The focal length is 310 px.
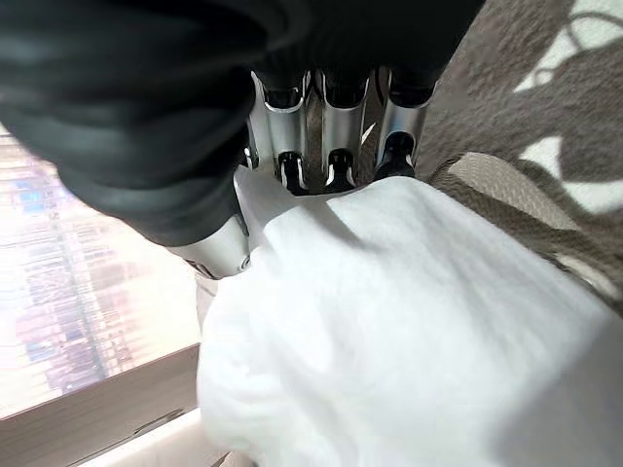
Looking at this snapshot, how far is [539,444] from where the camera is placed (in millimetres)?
76

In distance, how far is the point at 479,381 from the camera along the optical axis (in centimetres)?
8.0

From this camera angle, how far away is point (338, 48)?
0.071 metres

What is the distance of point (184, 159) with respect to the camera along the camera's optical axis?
61 mm

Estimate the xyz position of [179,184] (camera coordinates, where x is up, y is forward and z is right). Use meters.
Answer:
(0.014, 0.066, -0.025)

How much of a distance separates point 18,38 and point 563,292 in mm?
134

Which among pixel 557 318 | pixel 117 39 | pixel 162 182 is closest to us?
pixel 117 39

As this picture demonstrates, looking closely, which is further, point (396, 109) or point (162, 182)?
point (396, 109)

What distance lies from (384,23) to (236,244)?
2.45 inches

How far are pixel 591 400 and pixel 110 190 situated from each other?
5.07 inches

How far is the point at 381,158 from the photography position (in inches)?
5.06

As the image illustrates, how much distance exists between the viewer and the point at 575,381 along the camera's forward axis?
0.081 meters

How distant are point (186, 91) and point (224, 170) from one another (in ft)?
0.068

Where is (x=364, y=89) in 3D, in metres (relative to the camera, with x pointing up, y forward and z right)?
(0.064, 0.124, 0.027)

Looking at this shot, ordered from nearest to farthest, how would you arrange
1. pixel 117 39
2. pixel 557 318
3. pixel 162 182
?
pixel 117 39 → pixel 162 182 → pixel 557 318

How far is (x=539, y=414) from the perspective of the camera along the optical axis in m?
0.077

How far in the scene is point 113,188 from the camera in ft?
0.211

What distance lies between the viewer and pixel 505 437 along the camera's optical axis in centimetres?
7.7

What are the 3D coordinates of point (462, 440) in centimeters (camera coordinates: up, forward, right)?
(-4.9, 7.9, 4.3)

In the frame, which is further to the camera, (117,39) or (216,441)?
(216,441)

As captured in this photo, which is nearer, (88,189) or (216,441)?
(88,189)

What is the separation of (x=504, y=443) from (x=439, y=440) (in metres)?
0.015
